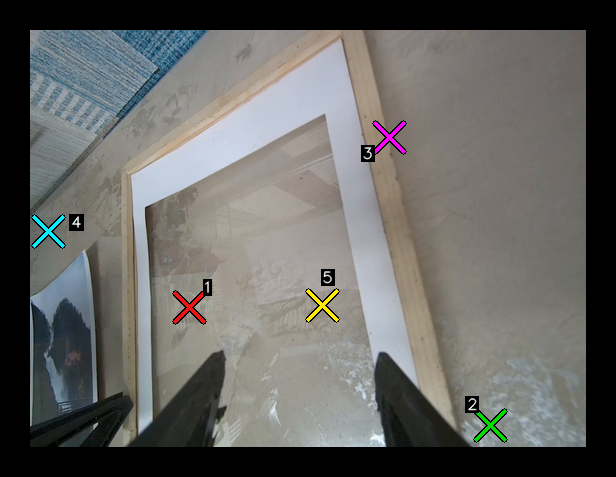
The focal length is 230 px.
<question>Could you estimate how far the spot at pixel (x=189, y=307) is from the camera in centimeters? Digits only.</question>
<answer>25.5</answer>
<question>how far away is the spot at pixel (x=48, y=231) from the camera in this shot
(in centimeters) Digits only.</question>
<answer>48.0</answer>
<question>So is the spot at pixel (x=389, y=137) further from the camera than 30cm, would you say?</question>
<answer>no</answer>
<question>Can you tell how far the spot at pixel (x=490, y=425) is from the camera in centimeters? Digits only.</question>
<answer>13.6</answer>
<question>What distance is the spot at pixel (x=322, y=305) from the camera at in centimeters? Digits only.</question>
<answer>18.6</answer>
